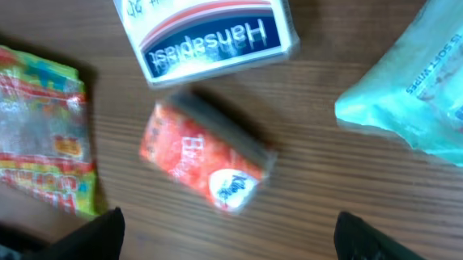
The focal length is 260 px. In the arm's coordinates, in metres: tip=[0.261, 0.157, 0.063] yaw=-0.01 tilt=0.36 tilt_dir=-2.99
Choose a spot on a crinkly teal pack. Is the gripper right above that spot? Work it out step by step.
Crinkly teal pack: pixel (426, 95)
Where the gripper would land: (274, 128)
Offset right in the picture ≈ 0.059 m
Offset up in the picture ≈ 0.043 m
Picture right, in the arm's axes = (cos(yaw), sin(yaw)) = (cos(-0.01), sin(-0.01)) = (1.000, -0.010)
Picture up, in the arm's axes = (-sin(yaw), cos(yaw)) = (0.010, 1.000)
Move = offset right · picture right + offset up · picture up = 0.059 · (1.000, -0.010) + 0.043 · (0.010, 1.000) = (0.059, 0.042) m
New position = tip + move = (0.261, 0.157) + (0.059, 0.042) = (0.320, 0.199) m
Distance to move = √(0.059² + 0.042²) = 0.072 m
Lined up (within 0.02 m)? 0.072 ≥ 0.02, so no
